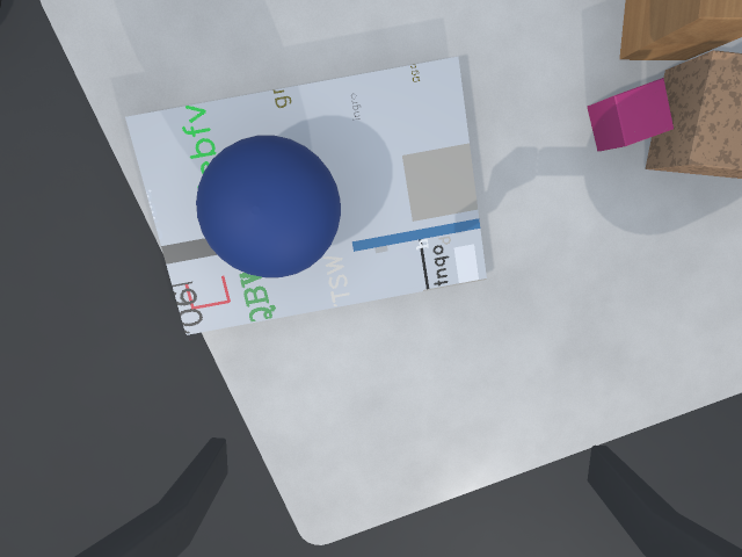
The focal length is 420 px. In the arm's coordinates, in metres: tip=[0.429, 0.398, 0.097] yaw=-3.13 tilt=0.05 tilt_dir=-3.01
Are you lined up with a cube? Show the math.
Cube: at (631, 116)
Spot straight below the gripper: (375, 305)
Error right in the image ≈ 0.130 m
Error up in the image ≈ 0.109 m
Image right, in the arm's axes = (cos(yaw), sin(yaw)) = (cos(-3.13), sin(-3.13)) = (-1.000, -0.012)
Image up, in the arm's axes = (-sin(yaw), cos(yaw)) = (0.012, -1.000)
Move = error right · image right + error up · image up = 0.130 · (-1.000, -0.012) + 0.109 · (0.012, -1.000) = (-0.129, -0.111) m
New position = tip + move = (0.429, 0.398) + (-0.129, -0.111) = (0.300, 0.287) m
Length of the move = √((-0.129)² + (-0.111)²) = 0.170 m
Lined up (within 0.02 m)? 0.170 ≥ 0.02, so no
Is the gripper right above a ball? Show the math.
Ball: at (268, 207)
Spot straight below the gripper: (375, 305)
Error right in the image ≈ -0.048 m
Error up in the image ≈ 0.061 m
Image right, in the arm's axes = (cos(yaw), sin(yaw)) = (cos(-3.13), sin(-3.13)) = (-1.000, -0.012)
Image up, in the arm's axes = (-sin(yaw), cos(yaw)) = (0.012, -1.000)
Move = error right · image right + error up · image up = -0.048 · (-1.000, -0.012) + 0.061 · (0.012, -1.000) = (0.049, -0.060) m
New position = tip + move = (0.429, 0.398) + (0.049, -0.060) = (0.478, 0.338) m
Length of the move = √(0.049² + (-0.060)²) = 0.077 m
Lined up (within 0.02 m)? 0.077 ≥ 0.02, so no
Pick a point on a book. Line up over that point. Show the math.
Book: at (377, 172)
Spot straight below the gripper: (375, 305)
Error right in the image ≈ -0.001 m
Error up in the image ≈ 0.079 m
Image right, in the arm's axes = (cos(yaw), sin(yaw)) = (cos(-3.13), sin(-3.13)) = (-1.000, -0.012)
Image up, in the arm's axes = (-sin(yaw), cos(yaw)) = (0.012, -1.000)
Move = error right · image right + error up · image up = -0.001 · (-1.000, -0.012) + 0.079 · (0.012, -1.000) = (0.002, -0.079) m
New position = tip + move = (0.429, 0.398) + (0.002, -0.079) = (0.431, 0.319) m
Length of the move = √(0.002² + (-0.079)²) = 0.079 m
Lined up before the move (within 0.02 m)? 0.079 ≥ 0.02, so no
